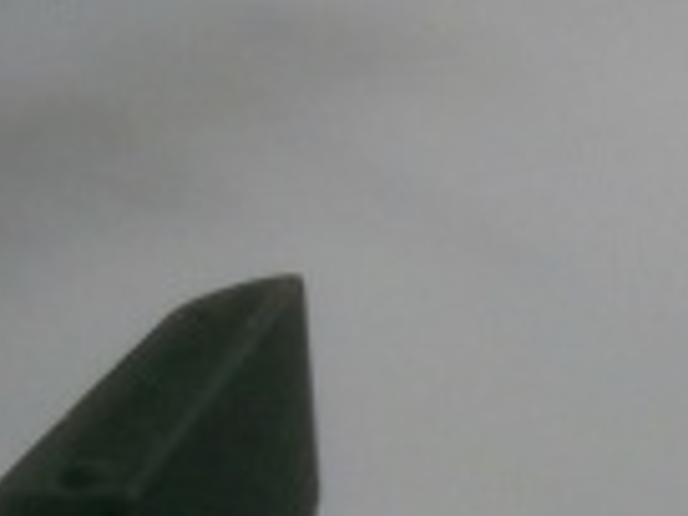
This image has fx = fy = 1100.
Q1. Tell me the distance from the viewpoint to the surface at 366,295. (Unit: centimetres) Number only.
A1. 31.6

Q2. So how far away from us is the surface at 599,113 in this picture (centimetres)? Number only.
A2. 37.1

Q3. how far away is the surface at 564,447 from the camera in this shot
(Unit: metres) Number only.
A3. 0.251

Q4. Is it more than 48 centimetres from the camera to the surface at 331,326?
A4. Nope

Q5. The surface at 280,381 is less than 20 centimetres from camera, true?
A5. Yep

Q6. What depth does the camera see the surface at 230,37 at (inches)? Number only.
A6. 18.9

